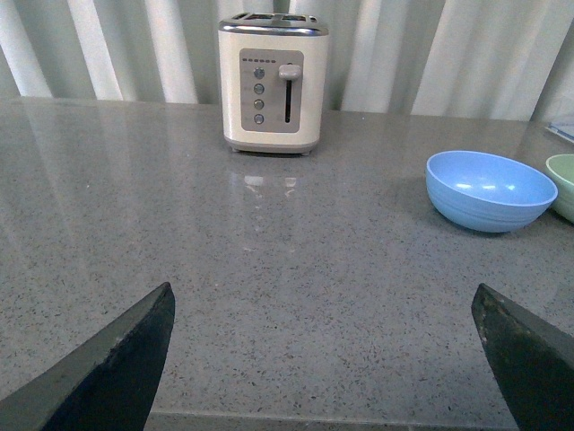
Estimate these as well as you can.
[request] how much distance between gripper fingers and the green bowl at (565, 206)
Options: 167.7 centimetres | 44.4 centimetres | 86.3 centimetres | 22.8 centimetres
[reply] 44.4 centimetres
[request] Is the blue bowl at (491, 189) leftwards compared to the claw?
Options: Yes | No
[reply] No
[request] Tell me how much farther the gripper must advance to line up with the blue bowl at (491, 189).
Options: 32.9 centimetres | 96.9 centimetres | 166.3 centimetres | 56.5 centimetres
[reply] 32.9 centimetres
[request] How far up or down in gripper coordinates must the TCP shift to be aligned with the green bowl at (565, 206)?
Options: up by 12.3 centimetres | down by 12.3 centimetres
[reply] down by 12.3 centimetres
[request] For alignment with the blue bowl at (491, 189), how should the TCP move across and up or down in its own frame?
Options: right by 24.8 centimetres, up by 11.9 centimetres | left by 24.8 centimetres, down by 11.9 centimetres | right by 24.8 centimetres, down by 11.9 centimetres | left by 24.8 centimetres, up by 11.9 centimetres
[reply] right by 24.8 centimetres, down by 11.9 centimetres
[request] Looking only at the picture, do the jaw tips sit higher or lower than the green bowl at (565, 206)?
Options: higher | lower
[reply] lower
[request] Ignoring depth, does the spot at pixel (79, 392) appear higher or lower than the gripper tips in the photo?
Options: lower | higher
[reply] lower
